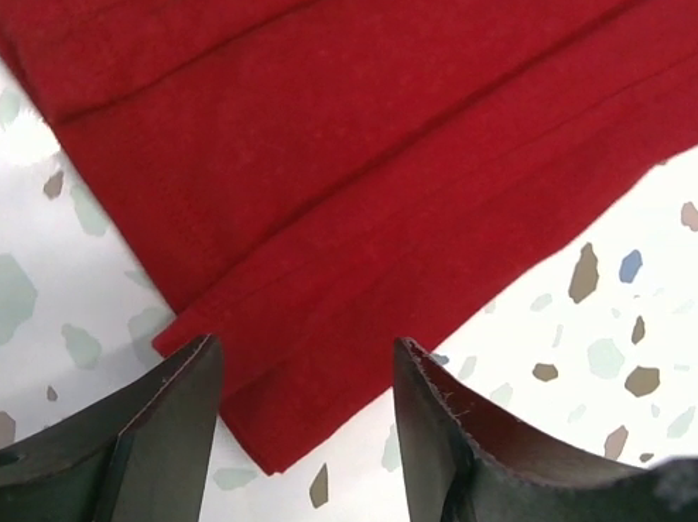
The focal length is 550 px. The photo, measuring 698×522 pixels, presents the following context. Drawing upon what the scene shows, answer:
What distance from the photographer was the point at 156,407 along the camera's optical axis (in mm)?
93

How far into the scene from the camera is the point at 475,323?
227mm

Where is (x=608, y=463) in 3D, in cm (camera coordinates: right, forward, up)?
(3.3, 7.0, -2.6)

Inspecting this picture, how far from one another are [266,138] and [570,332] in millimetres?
157

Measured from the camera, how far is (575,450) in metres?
0.08

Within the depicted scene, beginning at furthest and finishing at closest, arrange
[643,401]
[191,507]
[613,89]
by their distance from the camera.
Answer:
[643,401], [613,89], [191,507]

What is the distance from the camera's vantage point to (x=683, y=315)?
0.871 feet

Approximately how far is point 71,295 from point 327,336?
0.09m

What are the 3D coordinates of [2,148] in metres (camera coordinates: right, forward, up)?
(-0.104, 0.161, 0.034)

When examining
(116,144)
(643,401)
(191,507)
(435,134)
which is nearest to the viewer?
(191,507)

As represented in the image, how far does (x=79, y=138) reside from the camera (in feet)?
0.54

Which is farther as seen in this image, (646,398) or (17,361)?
(646,398)

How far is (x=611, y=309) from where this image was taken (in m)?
0.25

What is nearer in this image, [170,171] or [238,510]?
[170,171]

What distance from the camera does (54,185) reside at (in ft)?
0.55

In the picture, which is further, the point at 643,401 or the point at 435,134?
the point at 643,401

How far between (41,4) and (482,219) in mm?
162

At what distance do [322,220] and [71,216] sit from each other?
3.21 inches

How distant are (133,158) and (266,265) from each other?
0.06 metres

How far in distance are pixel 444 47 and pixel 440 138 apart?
1.31 inches

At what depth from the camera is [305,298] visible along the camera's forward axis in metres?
0.19

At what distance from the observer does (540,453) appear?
0.246 feet

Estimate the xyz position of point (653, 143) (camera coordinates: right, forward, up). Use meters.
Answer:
(0.127, 0.230, 0.049)
